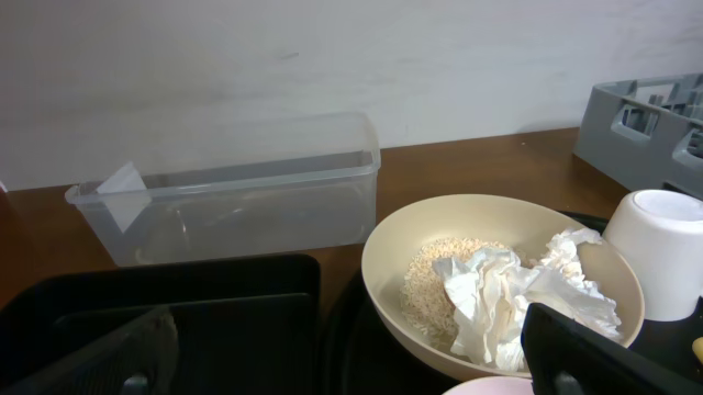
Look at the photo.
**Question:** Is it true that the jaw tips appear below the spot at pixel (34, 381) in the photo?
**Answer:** No.

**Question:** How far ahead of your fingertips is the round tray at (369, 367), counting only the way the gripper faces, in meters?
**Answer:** Roughly 0.114 meters.

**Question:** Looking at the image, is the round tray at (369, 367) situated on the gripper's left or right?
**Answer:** Easy: right.

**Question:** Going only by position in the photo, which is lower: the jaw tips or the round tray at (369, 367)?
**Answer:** The round tray at (369, 367) is lower in the photo.

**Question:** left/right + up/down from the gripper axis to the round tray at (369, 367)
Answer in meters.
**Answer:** It's 0.013 meters right and 0.160 meters down.

